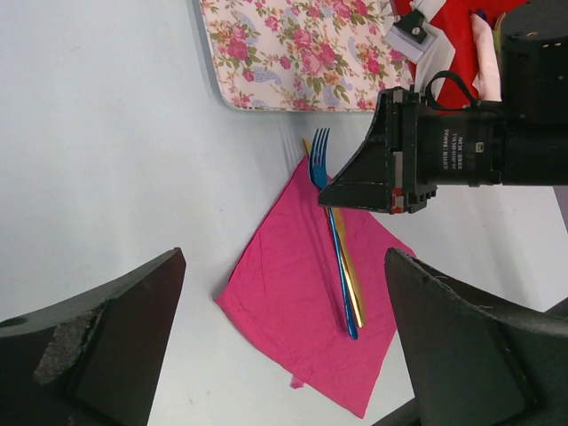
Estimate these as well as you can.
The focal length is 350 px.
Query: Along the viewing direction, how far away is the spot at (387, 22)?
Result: approximately 50.6 cm
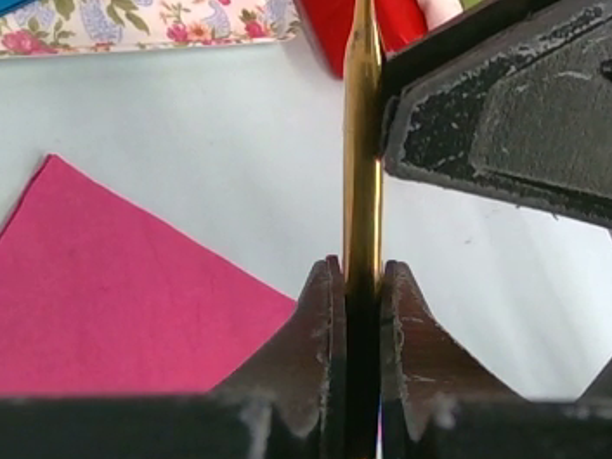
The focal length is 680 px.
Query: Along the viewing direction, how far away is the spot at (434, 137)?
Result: approximately 10.0 cm
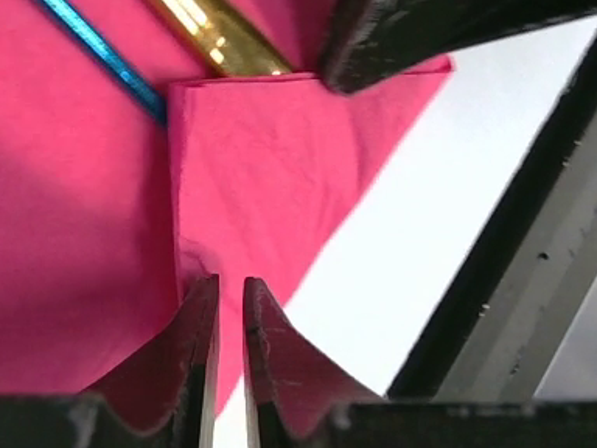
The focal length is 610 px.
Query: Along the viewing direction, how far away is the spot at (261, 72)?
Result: approximately 15.4 cm
